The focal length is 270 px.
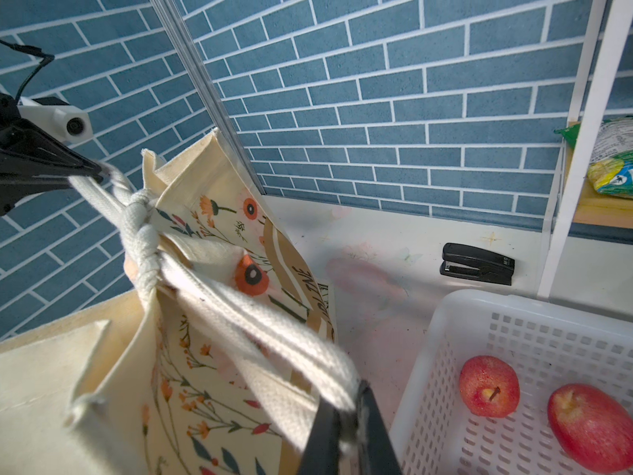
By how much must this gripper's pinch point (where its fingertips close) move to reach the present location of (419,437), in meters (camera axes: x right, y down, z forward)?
(0.081, 0.108, 0.125)

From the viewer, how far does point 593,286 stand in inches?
12.96

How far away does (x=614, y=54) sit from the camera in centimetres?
16.3

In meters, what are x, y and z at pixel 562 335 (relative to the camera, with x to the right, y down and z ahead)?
(0.233, 0.086, 0.225)

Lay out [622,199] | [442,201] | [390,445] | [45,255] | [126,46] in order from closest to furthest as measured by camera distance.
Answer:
1. [390,445]
2. [622,199]
3. [442,201]
4. [45,255]
5. [126,46]

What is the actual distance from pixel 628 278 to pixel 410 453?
0.39 meters

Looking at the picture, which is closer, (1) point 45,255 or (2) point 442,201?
(2) point 442,201

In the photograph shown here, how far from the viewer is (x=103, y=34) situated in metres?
0.60

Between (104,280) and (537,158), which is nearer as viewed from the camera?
(537,158)

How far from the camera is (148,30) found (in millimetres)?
653

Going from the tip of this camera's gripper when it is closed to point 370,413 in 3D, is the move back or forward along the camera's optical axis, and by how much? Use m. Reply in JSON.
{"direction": "back", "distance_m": 0.017}

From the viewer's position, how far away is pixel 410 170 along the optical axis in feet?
1.77

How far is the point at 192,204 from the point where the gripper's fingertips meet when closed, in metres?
0.20

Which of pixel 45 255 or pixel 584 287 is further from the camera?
pixel 45 255

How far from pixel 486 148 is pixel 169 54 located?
2.401 ft

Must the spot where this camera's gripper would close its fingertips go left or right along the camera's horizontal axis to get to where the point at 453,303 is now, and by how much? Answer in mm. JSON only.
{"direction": "right", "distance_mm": 139}

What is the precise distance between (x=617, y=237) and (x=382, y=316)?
0.39 m

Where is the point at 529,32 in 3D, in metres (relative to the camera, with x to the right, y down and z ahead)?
(0.272, -0.246, 0.322)

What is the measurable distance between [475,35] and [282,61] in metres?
0.37

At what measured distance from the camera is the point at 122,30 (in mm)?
620

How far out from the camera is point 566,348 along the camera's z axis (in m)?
0.23

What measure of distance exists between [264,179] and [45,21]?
0.49 metres

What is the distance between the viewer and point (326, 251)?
0.57 meters

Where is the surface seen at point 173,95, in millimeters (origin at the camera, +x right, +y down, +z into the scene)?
(-343, -324, 710)

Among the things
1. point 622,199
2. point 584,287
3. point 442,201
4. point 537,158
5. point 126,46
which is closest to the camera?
point 622,199

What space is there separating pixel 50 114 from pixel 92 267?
16.38 inches

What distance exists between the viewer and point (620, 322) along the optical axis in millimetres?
202
